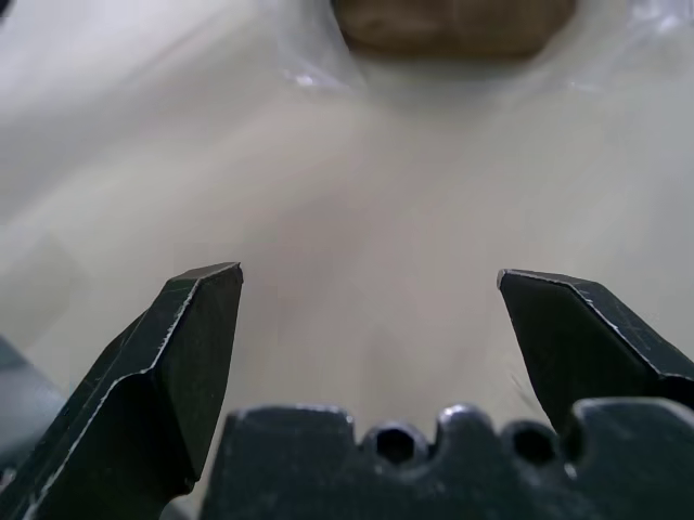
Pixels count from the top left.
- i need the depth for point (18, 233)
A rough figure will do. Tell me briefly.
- Close to 24 cm.
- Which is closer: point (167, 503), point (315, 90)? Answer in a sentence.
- Point (167, 503) is closest.
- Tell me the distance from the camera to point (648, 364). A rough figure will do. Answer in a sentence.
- It's 6 cm away.
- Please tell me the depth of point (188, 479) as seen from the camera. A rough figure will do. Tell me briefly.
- Looks like 7 cm.
